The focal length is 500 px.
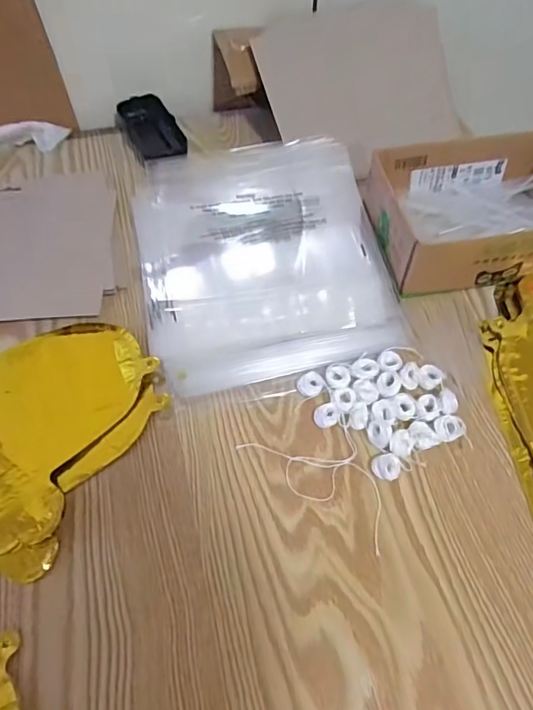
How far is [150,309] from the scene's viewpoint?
439mm

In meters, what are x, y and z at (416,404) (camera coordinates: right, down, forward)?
(0.119, 0.039, 0.394)

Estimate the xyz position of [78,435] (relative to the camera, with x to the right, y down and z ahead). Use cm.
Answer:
(-14.5, 6.2, 38.3)

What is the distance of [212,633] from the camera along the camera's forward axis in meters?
0.318

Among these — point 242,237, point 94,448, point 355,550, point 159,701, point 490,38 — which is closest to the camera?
point 159,701

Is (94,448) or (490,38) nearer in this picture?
(94,448)

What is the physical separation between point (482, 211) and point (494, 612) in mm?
348

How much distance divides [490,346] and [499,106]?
136.4cm

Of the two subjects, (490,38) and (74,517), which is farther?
(490,38)

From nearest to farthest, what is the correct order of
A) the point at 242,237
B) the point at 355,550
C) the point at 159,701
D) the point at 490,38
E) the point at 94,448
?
the point at 159,701, the point at 355,550, the point at 94,448, the point at 242,237, the point at 490,38

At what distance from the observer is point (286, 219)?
0.495 metres

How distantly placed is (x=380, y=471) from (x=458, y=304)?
0.189m

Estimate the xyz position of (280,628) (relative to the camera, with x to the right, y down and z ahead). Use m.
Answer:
(0.009, 0.176, 0.319)

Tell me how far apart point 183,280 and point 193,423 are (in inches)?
5.43

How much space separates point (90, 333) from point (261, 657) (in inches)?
11.33

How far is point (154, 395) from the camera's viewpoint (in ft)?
1.323

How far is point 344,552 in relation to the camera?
34.3 centimetres

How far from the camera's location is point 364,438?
1.264 ft

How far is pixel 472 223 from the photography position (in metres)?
0.475

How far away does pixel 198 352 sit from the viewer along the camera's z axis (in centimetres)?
42.0

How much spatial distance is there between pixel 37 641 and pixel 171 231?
1.160 ft

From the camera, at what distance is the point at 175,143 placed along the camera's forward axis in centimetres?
57.1

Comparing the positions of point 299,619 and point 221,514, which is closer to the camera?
point 299,619
